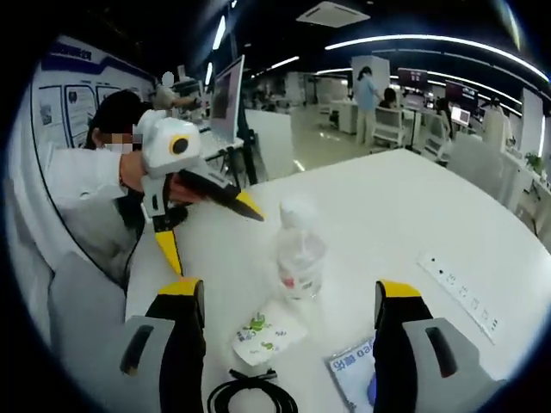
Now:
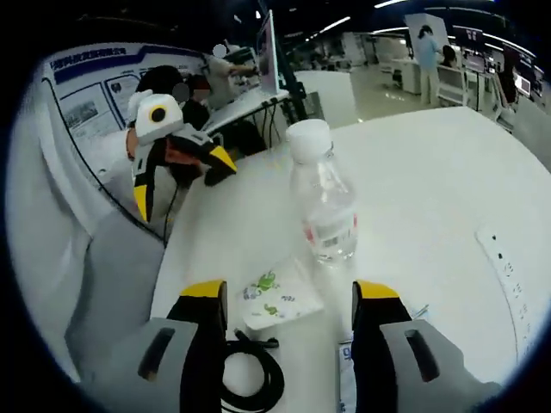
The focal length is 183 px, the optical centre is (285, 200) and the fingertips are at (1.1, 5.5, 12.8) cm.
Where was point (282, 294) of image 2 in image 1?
[275, 331]
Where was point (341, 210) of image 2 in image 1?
[318, 261]
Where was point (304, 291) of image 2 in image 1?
[293, 325]
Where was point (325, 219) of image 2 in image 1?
[305, 269]
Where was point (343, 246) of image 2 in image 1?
[314, 287]
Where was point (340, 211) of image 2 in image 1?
[317, 262]
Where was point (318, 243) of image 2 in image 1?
[298, 287]
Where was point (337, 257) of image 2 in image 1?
[305, 296]
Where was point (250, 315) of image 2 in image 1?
[249, 353]
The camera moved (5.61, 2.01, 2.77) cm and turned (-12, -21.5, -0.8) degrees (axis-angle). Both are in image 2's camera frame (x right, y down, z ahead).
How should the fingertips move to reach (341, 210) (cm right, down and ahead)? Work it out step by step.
Same point in image 1: (318, 261)
Lens distortion: small
Without the rotation = (318, 261) rotated by (12, 21.5, 0.8) degrees = (394, 227)
Disparity in x = 394 − 341 = 53 px
Pixels from centre = 394 − 285 = 109 px
Depth = (focal length × move right − pixels from centre × move ahead) / disparity = (183 × 5.61 − 109 × 2.77) / 53 = (1026.63 − 301.93) / 53 = 724.7 / 53 = 13.7 cm
Right of the camera = (x − centre x) × depth / focal length = (341 − 285) × 13.7 / 183 = 4.2 cm
Down from the camera = (y − centre y) × depth / focal length = (210 − 200) × 13.7 / 183 = 0.7 cm
Offset = (right, down, depth) − fingertips = (4.2, 0.7, 13.7) − (1.1, 5.5, 12.8) = (3.1, -4.8, 0.9) cm
If I closed now, would that point be between the fingertips? no
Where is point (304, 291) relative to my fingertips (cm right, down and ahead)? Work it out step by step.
Same point in image 1: (293, 325)
Lens distortion: noticeable, but triangulation still works here
Without the rotation = (293, 325) rotated by (12, 21.5, 0.8) degrees = (360, 283)
Disparity in x = 360 − 304 = 56 px
Pixels from centre = 360 − 285 = 75 px
Depth = (focal length × move right − pixels from centre × move ahead) / disparity = (183 × 5.61 − 75 × 2.77) / 56 = (1026.63 − 207.75) / 56 = 818.88 / 56 = 14.6 cm
Right of the camera ≈ 1.6 cm
Down from the camera ≈ 7.9 cm
Offset = (right, down, depth) − fingertips = (1.6, 7.9, 14.6) − (1.1, 5.5, 12.8) = (0.5, 2.4, 1.8) cm
If I closed now, would that point be between the fingertips? no
